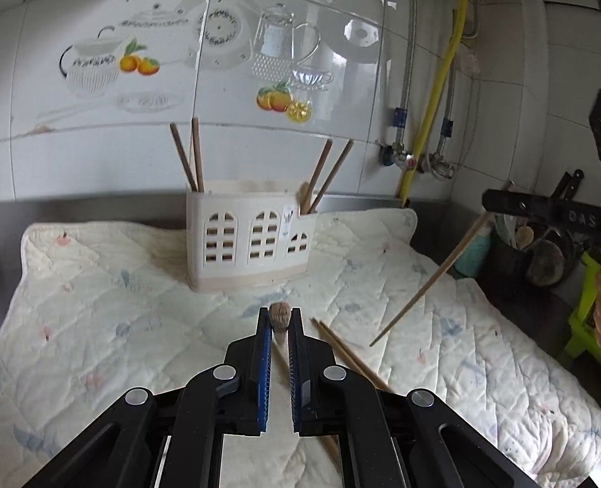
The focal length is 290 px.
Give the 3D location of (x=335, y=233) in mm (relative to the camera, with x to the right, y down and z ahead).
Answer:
(67, -20, 547)

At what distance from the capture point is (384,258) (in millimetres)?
576

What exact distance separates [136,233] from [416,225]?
58.7 centimetres

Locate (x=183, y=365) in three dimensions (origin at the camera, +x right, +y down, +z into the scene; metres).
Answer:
(-0.119, 0.126, 0.257)

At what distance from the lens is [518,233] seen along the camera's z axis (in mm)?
524

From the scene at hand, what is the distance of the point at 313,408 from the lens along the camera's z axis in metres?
0.07

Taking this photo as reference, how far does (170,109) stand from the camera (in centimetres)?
36.8

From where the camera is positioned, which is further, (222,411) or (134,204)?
(134,204)

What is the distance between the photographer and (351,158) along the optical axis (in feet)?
1.77

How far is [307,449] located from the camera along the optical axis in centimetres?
20.0

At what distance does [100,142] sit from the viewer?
34.0cm

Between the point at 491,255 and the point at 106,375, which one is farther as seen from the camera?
the point at 491,255

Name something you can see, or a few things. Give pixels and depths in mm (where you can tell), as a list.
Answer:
- white utensil holder (250,236): 379 mm
- wooden chopstick (280,315)
- quilted mat (103,306): 300 mm

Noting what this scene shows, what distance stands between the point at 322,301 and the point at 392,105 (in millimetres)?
419

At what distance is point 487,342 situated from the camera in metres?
0.35

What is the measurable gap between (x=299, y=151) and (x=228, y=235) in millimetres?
220

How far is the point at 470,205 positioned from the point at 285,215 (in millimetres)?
541

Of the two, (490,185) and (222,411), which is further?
(490,185)
